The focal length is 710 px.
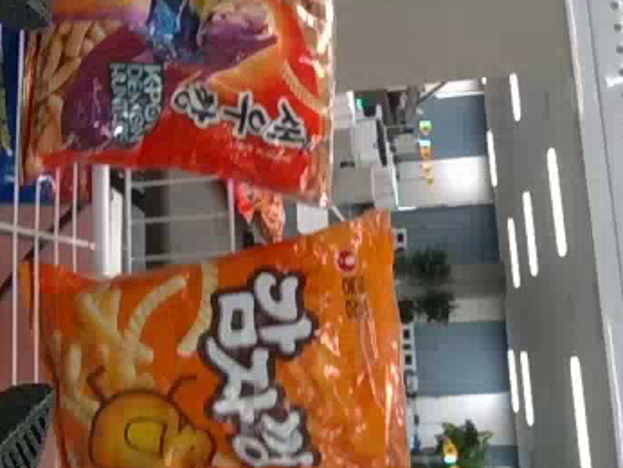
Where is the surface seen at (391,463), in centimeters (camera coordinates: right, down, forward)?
(5.0, 14.1, 44.1)

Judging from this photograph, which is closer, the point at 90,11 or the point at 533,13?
the point at 90,11

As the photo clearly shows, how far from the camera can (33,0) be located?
0.497ft

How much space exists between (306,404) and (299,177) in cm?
14.1

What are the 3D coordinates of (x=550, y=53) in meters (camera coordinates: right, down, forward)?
(0.771, -0.587, 2.243)

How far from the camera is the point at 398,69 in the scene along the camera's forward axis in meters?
2.315

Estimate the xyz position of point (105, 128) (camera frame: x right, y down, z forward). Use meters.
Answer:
(-0.121, -0.062, 0.418)

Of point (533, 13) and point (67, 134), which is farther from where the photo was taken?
point (533, 13)

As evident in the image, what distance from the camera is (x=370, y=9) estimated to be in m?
1.892

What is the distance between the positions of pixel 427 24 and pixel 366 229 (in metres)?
1.682

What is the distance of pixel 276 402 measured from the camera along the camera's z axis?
41.9cm

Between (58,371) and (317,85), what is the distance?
0.789 feet

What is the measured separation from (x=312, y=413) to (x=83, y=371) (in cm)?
13.6

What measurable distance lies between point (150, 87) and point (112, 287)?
122 mm

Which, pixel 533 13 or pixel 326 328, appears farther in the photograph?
pixel 533 13

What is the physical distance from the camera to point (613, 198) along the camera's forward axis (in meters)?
0.468

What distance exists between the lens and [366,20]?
1.954 m

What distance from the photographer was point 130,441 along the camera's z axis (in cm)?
42.3

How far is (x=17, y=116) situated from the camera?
1.575 feet

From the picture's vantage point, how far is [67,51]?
41.8 cm

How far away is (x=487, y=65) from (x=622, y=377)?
6.610ft
